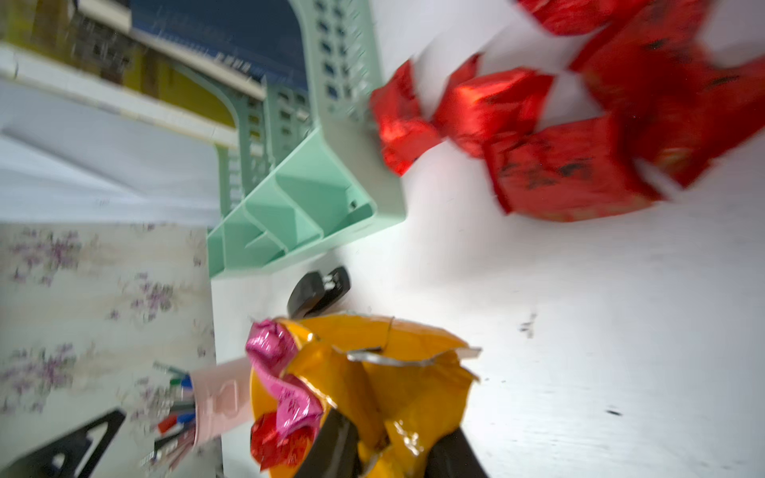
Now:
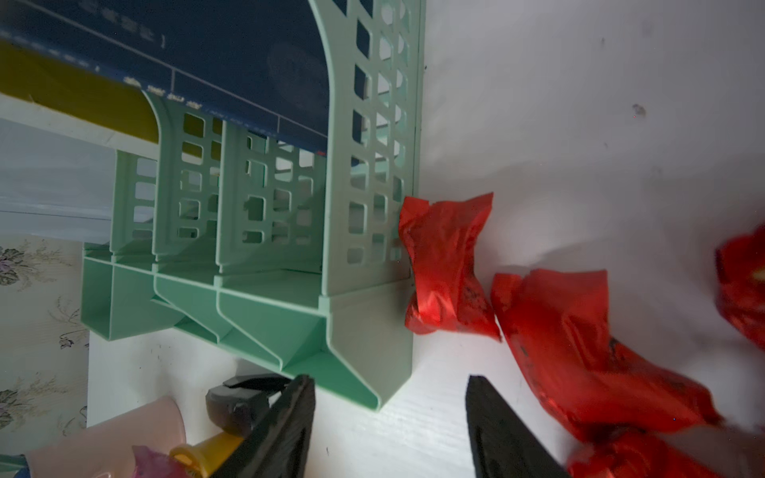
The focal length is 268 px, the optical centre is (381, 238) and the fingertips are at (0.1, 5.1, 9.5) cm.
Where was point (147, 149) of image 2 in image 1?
[232, 136]
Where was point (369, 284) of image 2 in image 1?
[351, 128]
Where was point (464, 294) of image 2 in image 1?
[410, 114]
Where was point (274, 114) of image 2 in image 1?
[288, 68]
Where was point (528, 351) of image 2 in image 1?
[450, 124]
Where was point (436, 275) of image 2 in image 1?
[392, 112]
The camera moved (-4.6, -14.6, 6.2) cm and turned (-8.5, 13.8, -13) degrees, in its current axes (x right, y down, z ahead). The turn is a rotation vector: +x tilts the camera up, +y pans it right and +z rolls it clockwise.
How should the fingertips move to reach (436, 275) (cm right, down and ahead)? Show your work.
Match in image 1: (392, 112)
Lens distortion: small
Corrected for the turn = (392, 112) rotated by (8.5, -13.8, 13) degrees = (361, 57)
Parallax in y = 57 − 275 = -218 px
Pixels from centre = 57 − 238 = -181 px
Depth = (focal length × move down − pixels from centre × move ahead) ÷ parallax = (268 × (-14.6) − (-181) × 6.2) ÷ (-218) = (-3912.8 − (-1122.2)) ÷ (-218) = -2790.6 ÷ (-218) = 12.8 cm
Right of the camera = (x − centre x) × depth ÷ focal length = (436 − 381) × 12.8 ÷ 268 = 2.6 cm
Down from the camera = (y − centre y) × depth ÷ focal length = (275 − 238) × 12.8 ÷ 268 = 1.8 cm
From the fingertips = (right, down, depth) − fingertips = (2.6, 1.8, 12.8) − (0.1, 5.1, 9.5) = (2.5, -3.3, 3.3) cm
Between the fingers? no
